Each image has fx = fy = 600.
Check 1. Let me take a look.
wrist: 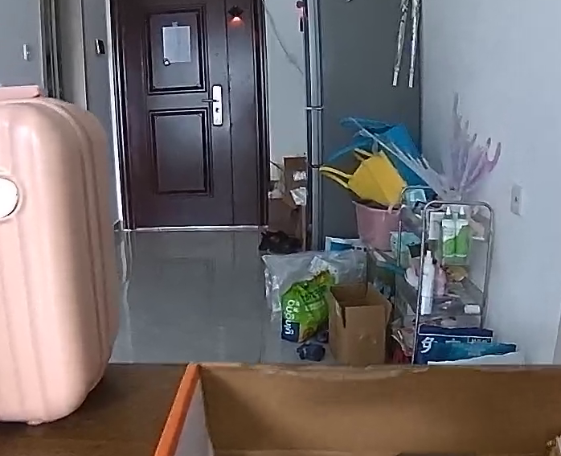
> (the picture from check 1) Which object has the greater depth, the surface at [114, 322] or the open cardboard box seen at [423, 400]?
surface at [114, 322]
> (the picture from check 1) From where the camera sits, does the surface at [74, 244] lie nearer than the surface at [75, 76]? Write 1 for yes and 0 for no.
1
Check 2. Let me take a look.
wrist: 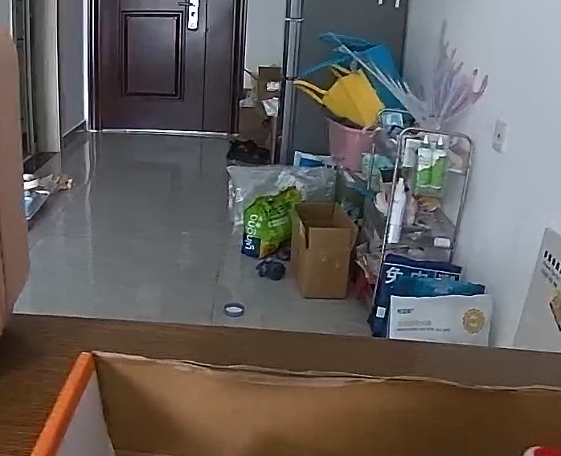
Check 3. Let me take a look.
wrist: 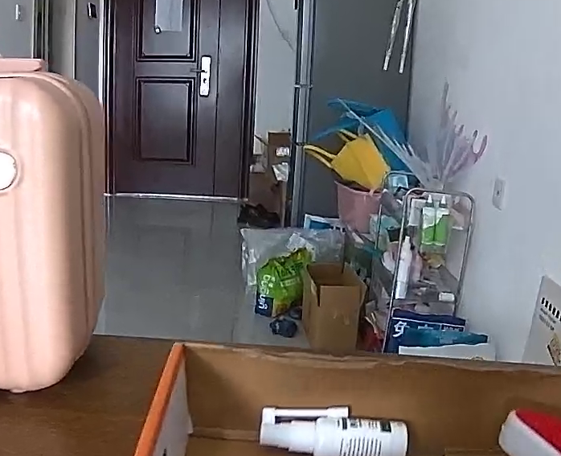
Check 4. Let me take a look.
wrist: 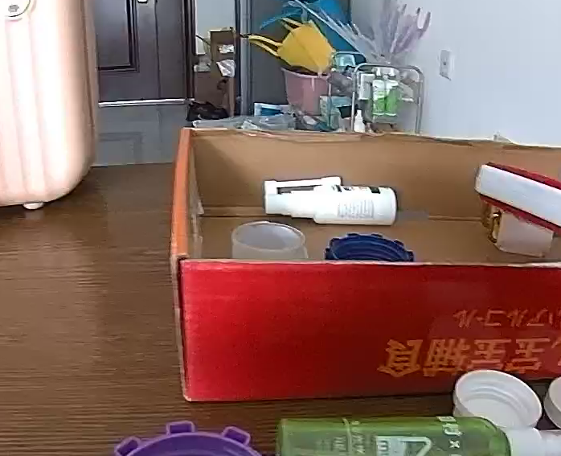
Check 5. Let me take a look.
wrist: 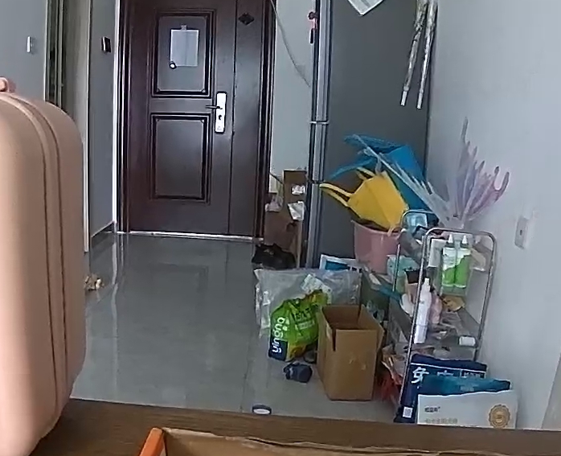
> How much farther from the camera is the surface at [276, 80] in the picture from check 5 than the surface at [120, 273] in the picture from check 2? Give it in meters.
2.16
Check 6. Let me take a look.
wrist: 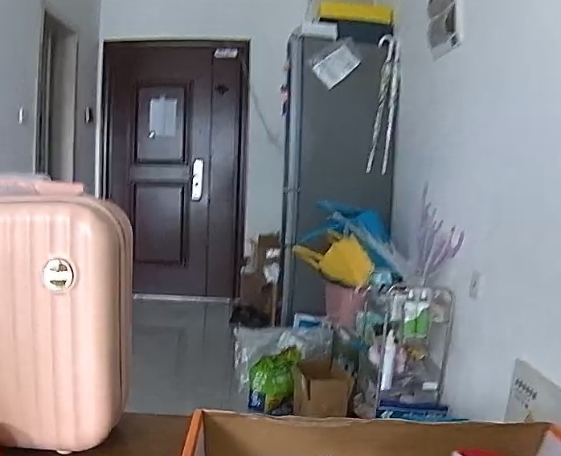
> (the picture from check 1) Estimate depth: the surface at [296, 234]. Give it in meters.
3.90
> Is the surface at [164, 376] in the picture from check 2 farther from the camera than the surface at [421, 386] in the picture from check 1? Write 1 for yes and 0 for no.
0
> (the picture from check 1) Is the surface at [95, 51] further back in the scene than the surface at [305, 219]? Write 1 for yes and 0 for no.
1
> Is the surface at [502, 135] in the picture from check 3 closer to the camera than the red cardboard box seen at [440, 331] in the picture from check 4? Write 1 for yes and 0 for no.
0
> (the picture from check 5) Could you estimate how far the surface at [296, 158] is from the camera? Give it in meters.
4.60
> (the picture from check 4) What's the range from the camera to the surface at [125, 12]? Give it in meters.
4.38
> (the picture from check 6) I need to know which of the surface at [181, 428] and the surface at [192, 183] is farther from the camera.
surface at [192, 183]
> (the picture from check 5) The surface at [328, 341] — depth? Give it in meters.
2.18
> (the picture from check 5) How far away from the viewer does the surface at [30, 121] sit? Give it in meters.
0.32
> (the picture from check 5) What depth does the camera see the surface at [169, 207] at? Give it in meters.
4.67
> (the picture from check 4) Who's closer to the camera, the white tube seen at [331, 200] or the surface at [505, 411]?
surface at [505, 411]
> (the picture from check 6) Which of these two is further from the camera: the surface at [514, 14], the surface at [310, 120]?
surface at [310, 120]
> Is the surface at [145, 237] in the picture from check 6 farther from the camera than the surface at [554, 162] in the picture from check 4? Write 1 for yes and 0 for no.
1
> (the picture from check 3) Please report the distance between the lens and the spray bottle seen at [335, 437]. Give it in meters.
0.37
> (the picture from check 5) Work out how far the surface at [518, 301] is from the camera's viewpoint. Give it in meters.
1.70
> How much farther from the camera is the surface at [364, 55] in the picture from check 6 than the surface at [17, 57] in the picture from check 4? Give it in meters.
2.67
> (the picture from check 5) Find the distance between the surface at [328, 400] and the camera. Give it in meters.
2.14
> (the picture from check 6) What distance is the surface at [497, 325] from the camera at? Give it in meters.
1.76
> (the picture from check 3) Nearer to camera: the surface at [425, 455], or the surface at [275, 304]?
surface at [425, 455]
